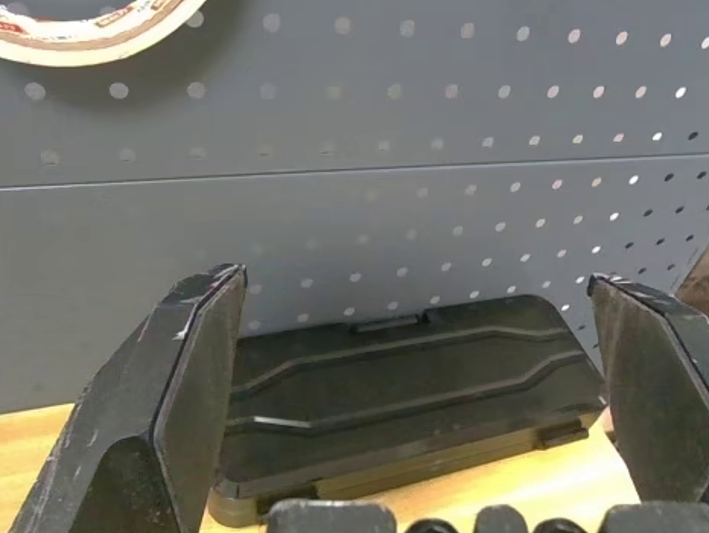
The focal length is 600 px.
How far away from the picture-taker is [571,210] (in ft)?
0.99

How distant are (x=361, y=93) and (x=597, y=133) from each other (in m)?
0.12

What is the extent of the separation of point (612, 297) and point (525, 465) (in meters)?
0.20

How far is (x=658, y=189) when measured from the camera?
0.31 meters

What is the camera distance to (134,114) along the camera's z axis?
0.20m

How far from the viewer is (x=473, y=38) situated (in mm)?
223

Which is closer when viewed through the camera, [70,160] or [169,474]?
[169,474]

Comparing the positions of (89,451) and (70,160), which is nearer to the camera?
(89,451)

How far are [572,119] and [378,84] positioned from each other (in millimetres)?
97

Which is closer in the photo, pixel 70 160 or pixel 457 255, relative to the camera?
pixel 70 160

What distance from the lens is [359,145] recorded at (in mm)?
238

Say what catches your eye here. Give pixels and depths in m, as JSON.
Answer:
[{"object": "black case", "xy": [400, 378], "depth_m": 0.280}]

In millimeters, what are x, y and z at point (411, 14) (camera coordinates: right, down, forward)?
(20, -89, 209)

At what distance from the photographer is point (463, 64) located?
8.99 inches

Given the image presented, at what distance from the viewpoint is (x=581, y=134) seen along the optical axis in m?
0.27

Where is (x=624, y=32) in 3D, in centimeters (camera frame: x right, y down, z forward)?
(11.2, -9.7, 24.3)

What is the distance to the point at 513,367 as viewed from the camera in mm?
293

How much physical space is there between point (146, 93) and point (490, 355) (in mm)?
196
